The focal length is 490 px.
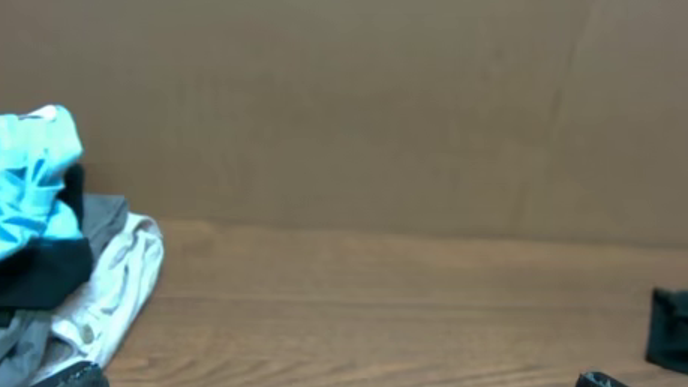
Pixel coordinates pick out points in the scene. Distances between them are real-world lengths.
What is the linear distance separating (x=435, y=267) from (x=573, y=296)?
0.572 feet

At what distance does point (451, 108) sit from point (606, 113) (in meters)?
0.218

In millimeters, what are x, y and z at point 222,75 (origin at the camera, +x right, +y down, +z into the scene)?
(-139, -134, 565)

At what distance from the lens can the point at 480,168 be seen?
667mm

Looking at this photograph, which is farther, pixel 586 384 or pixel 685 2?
pixel 685 2

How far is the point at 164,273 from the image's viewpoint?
53.2 centimetres

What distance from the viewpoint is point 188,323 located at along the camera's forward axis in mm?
467

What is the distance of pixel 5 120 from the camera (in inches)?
16.37

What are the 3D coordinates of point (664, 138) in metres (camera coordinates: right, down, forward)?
(0.453, -0.077, 0.687)

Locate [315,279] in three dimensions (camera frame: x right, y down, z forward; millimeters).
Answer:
(-33, 100, 562)

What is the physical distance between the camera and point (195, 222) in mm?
639

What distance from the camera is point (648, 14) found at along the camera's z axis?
0.602 metres

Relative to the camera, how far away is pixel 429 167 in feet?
2.146

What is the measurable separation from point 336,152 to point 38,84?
349 millimetres

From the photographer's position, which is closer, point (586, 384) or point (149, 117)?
point (586, 384)

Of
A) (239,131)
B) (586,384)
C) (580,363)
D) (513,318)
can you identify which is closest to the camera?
(586,384)

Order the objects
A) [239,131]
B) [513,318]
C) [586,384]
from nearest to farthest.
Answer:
[586,384] → [513,318] → [239,131]

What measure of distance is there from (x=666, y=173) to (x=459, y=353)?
0.469 meters

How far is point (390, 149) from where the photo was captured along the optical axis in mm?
633

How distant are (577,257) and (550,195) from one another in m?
0.096

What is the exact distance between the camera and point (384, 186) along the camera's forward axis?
657mm

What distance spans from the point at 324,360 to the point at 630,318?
1.260ft

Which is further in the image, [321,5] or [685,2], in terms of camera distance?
[685,2]
